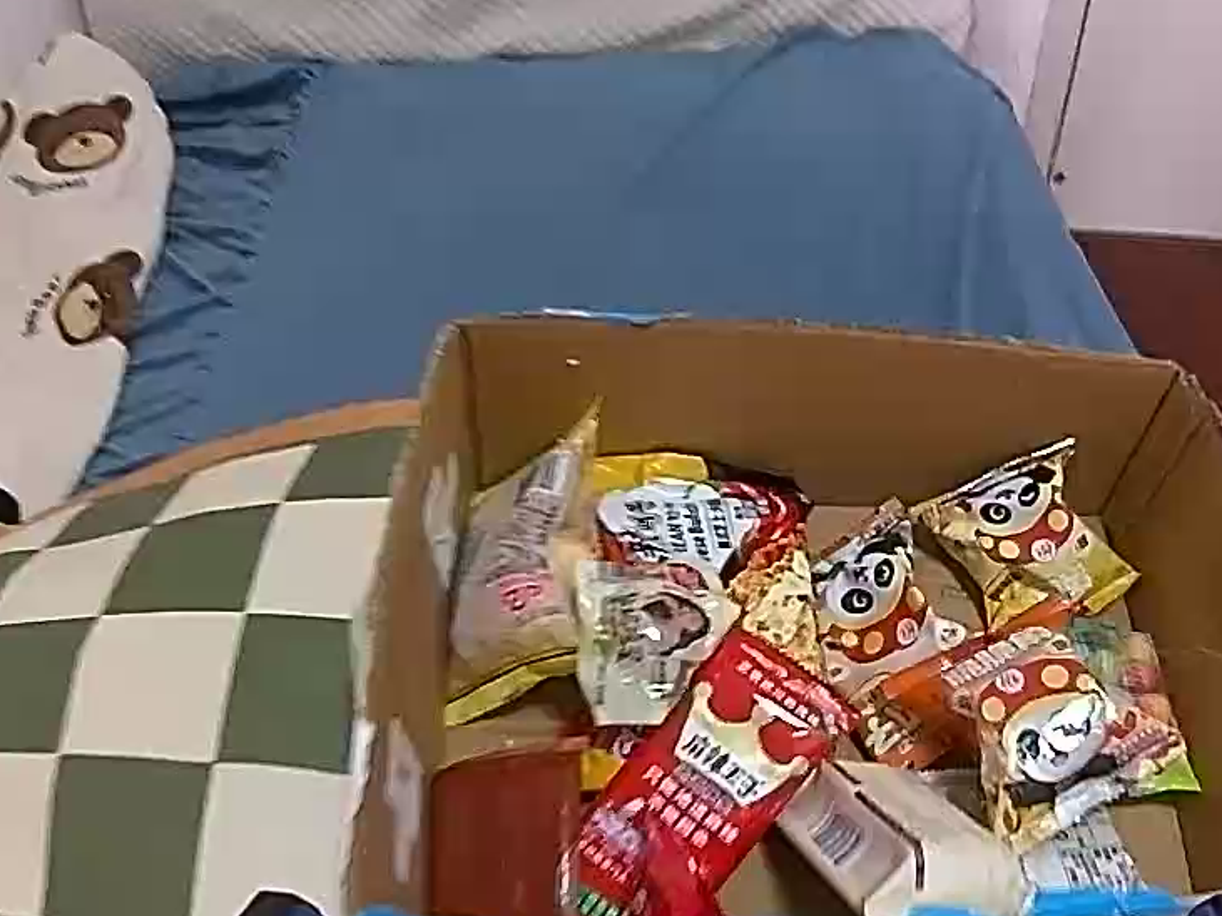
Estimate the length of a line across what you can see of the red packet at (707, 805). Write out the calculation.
Actual size ≈ 5.8 cm
Edge pixels: (631, 754), (761, 842)
Apparent size = sqrt((761 - 631)^2 + (842 - 754)^2) = 157 px
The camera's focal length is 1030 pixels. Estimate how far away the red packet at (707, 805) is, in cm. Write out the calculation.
Depth = focal length * actual size / apparent size = 1030 * 5.8 / 157 = 38.1 cm
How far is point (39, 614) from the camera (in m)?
0.417
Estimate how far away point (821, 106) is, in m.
1.349
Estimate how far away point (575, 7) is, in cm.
142.2
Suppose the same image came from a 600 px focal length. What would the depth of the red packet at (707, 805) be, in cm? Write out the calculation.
Depth = focal length * actual size / apparent size = 600 * 5.8 / 157 = 22.2 cm
